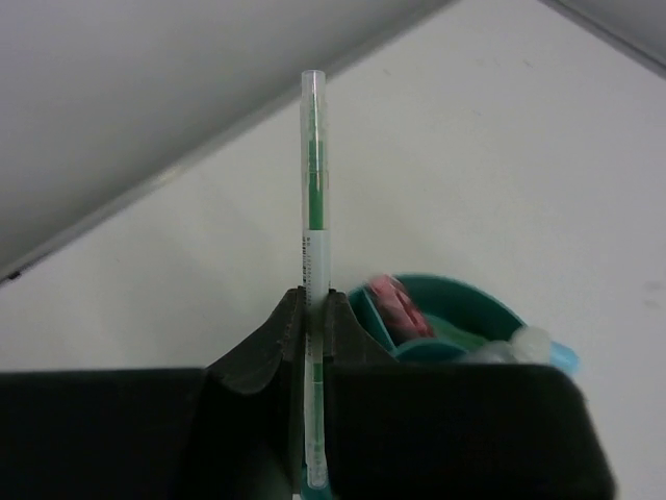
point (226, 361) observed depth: 85 mm
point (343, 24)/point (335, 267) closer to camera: point (335, 267)
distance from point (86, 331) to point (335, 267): 203 mm
